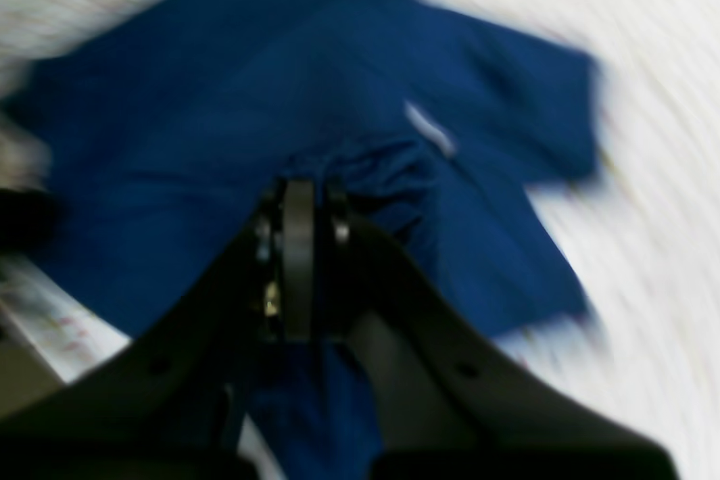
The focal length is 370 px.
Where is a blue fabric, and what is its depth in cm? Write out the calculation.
Position in the image: (243, 90)
Opposite edges: (53, 165), (595, 163)
Span in pixels = sqrt((595 - 53)^2 + (165 - 163)^2) = 542 px
True span: about 47.5 cm
Depth = focal length * true span / span in pixels = 370 * 47.5 / 542 = 32.4 cm
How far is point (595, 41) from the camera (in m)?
0.32
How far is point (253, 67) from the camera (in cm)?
35.2
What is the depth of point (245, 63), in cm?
35.5
